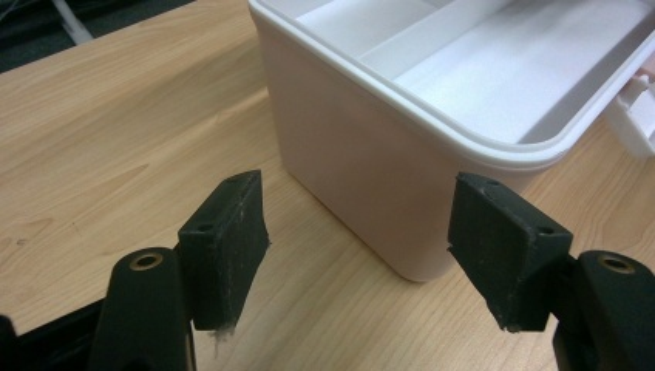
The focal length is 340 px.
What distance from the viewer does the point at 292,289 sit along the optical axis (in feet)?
0.688

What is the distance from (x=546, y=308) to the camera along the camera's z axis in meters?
0.074

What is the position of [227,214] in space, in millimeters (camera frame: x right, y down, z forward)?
(-23, 7, 79)

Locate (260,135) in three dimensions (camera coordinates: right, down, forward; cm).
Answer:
(-5.7, -4.3, 28.2)

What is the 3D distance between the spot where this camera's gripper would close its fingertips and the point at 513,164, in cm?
5.6

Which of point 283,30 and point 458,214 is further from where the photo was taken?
point 283,30

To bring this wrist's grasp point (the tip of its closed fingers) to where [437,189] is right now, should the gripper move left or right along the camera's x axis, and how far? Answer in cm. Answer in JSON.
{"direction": "right", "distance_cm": 3.4}

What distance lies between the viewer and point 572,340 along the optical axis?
65mm

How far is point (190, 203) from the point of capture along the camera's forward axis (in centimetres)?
24.4

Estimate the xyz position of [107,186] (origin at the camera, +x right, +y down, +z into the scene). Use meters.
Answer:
(-0.166, 0.000, 0.250)

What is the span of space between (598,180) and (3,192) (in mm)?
452

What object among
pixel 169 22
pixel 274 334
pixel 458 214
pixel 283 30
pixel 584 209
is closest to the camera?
pixel 458 214

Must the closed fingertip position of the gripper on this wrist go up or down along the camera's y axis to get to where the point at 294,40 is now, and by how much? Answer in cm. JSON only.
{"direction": "up", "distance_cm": 7.4}

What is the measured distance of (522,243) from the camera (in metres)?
0.072

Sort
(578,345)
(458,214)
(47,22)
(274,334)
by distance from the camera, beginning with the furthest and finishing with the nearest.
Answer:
(47,22), (274,334), (458,214), (578,345)

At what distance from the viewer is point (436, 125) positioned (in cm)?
11.5

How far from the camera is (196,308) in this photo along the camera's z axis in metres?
0.074

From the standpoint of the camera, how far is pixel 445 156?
111mm

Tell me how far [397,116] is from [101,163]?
24.9 centimetres

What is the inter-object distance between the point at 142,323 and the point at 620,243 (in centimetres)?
29.3

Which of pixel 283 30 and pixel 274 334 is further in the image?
pixel 274 334

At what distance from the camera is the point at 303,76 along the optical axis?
16.7 centimetres

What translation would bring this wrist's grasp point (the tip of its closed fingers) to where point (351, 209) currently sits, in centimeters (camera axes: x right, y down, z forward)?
(0.5, 0.7, 9.8)

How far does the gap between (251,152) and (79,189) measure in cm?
12.9

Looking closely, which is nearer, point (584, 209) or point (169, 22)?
point (584, 209)

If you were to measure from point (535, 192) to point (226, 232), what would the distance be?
0.255 metres

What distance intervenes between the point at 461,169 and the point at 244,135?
0.210 m
